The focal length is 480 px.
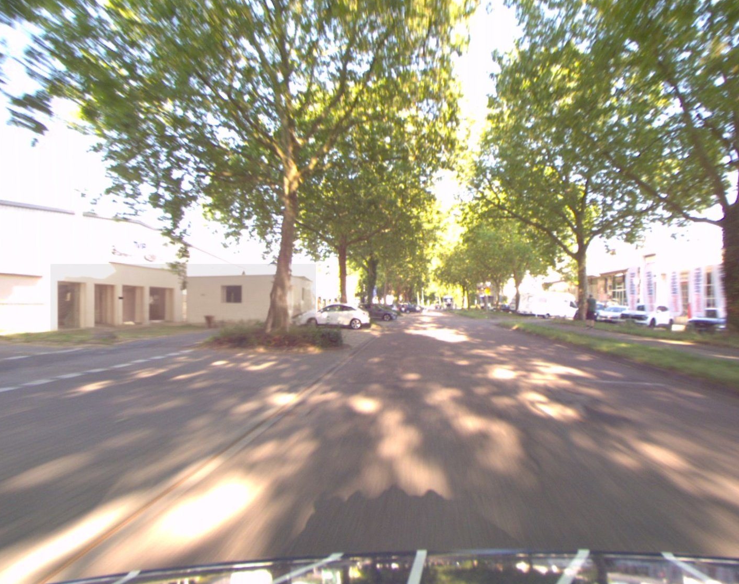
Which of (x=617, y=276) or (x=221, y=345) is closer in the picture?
(x=221, y=345)

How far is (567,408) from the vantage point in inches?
316

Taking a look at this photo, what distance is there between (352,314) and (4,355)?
15986 mm

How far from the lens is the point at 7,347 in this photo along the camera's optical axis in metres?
14.7

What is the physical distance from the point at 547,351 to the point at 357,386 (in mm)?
12450

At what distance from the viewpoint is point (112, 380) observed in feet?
33.7

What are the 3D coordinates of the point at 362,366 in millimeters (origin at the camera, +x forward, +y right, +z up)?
(13050, -106, -2032)

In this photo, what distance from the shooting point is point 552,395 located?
9.35m

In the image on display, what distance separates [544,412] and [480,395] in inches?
71.2

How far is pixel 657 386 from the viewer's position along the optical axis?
10.1 m

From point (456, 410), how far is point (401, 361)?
5.49m

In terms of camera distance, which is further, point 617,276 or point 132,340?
point 617,276

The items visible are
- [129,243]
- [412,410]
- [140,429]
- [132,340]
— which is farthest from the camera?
[129,243]

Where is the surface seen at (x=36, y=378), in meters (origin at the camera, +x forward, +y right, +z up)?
(10.09, -6.41, -1.72)

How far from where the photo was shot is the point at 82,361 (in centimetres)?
1257

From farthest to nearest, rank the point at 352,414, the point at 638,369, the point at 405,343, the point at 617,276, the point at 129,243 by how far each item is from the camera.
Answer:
1. the point at 617,276
2. the point at 129,243
3. the point at 405,343
4. the point at 638,369
5. the point at 352,414

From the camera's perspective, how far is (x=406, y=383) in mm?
9926

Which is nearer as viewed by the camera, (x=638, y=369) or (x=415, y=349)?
(x=638, y=369)

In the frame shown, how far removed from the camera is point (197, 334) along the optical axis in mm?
20428

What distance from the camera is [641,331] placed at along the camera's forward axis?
2515cm

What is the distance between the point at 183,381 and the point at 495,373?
25.2ft

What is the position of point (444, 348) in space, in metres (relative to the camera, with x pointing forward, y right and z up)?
(21.92, 3.59, -2.65)

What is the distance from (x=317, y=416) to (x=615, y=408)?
17.6 feet
